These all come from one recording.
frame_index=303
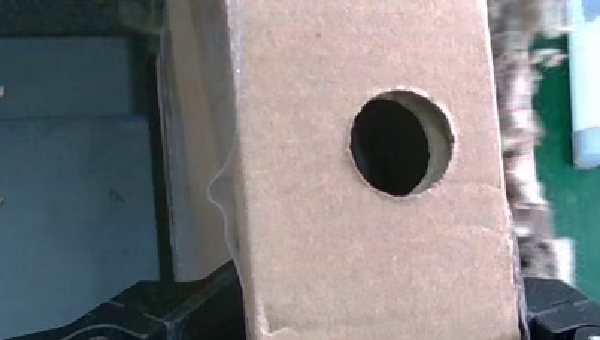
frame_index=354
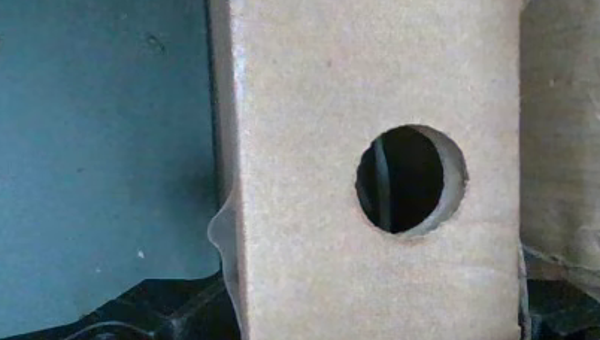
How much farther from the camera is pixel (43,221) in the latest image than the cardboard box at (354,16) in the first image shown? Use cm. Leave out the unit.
13.6
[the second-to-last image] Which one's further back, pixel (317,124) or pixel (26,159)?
pixel (26,159)
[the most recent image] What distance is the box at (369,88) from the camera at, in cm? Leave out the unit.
11.6
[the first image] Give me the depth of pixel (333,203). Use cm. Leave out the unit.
11.7
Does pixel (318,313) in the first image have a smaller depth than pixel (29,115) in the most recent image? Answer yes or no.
Yes
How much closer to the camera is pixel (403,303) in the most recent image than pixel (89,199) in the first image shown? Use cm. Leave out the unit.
23.6
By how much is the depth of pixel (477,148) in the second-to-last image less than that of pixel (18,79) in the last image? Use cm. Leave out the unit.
12.9
